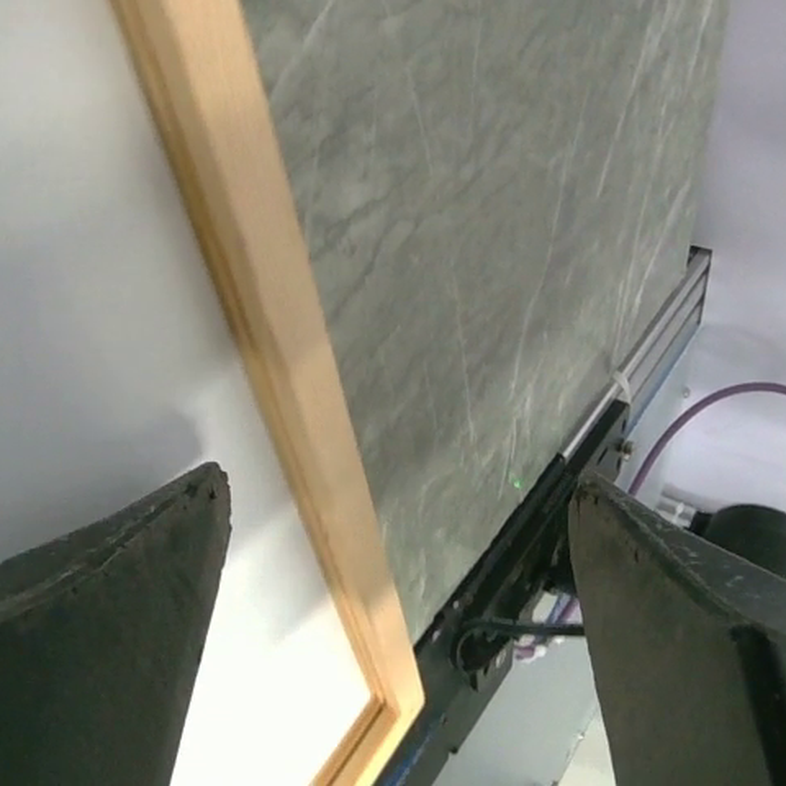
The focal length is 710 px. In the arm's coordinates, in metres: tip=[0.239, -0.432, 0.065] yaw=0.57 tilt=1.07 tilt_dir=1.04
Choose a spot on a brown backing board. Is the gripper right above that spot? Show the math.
Brown backing board: at (185, 33)
Going straight down, the gripper lands at: (229, 418)
Error right in the image: about -0.016 m
Error up in the image: about 0.084 m
Image right, in the arm's axes = (cos(yaw), sin(yaw)) = (cos(0.57), sin(0.57)) = (0.842, 0.540)
Image up, in the arm's axes = (-sin(yaw), cos(yaw)) = (-0.540, 0.842)
Move = error right * image right + error up * image up = -0.016 * (0.842, 0.540) + 0.084 * (-0.540, 0.842) = (-0.059, 0.062) m
Goal = tip + move = (0.239, -0.432) + (-0.059, 0.062) = (0.180, -0.370) m
Length of the move = sqrt((-0.059)^2 + 0.062^2) = 0.086 m
Lined up (within 0.02 m)? 0.086 >= 0.02, so no
